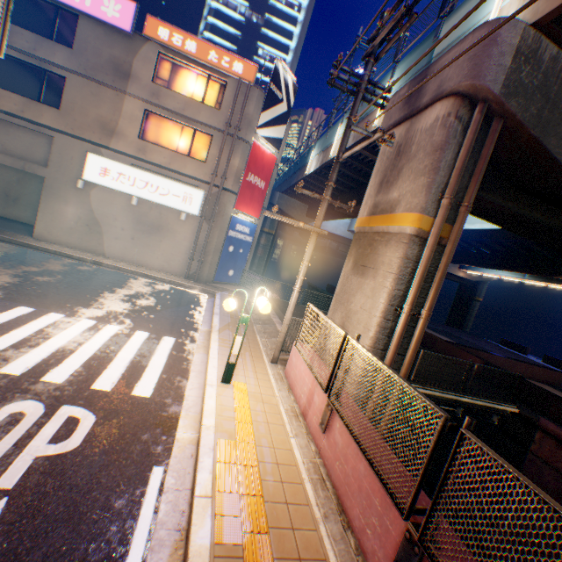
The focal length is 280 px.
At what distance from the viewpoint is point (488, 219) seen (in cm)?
959

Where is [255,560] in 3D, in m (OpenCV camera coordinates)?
(-0.28, 3.05, 3.06)

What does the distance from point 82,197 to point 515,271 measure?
34609 mm

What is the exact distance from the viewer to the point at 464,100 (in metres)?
6.41

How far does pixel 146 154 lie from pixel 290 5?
42.2 metres

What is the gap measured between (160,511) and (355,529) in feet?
8.26

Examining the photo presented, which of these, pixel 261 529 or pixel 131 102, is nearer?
pixel 261 529

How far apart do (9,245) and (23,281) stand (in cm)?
572

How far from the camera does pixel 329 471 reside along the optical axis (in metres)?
4.59

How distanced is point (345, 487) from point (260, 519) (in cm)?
133

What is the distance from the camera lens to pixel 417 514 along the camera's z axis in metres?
2.85

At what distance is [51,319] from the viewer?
7.41 metres

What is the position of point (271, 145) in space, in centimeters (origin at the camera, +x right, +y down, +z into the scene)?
(-60, -881, 1825)

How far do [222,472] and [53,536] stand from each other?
190 centimetres

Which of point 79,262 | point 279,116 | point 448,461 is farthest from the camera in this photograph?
point 279,116

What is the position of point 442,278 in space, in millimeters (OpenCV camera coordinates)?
(3891, -53, 6785)

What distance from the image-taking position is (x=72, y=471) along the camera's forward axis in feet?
12.0

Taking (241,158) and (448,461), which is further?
(241,158)

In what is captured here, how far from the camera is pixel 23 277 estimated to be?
9.71m

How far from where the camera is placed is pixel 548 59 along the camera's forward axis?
6.06m

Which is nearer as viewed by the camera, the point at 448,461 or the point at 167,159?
the point at 448,461

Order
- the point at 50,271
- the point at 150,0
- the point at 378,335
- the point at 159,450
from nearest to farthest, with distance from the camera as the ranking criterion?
the point at 159,450
the point at 378,335
the point at 50,271
the point at 150,0

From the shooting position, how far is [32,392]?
4.75 metres
